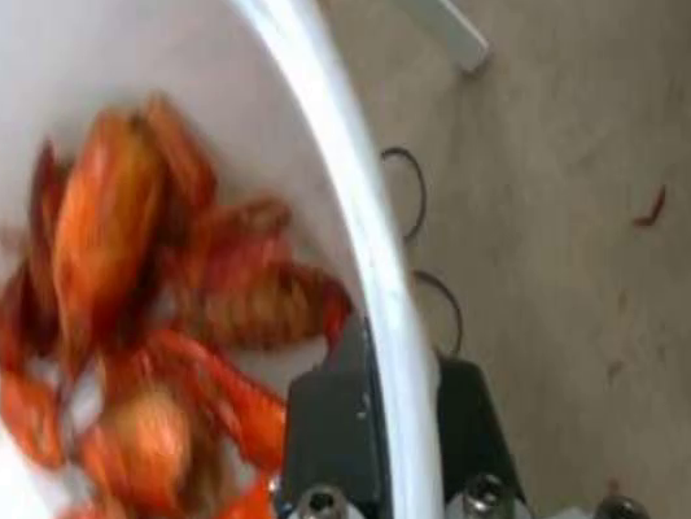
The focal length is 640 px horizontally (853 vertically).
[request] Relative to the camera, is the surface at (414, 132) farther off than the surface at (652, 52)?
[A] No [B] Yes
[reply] [B] Yes
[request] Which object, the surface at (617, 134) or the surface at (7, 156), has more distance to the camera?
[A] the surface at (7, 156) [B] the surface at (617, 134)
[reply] [B] the surface at (617, 134)
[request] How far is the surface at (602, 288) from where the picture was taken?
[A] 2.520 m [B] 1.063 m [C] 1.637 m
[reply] [B] 1.063 m
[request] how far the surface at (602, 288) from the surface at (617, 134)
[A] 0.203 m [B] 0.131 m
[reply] [A] 0.203 m
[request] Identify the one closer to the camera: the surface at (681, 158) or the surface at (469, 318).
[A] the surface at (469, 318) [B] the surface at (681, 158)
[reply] [B] the surface at (681, 158)
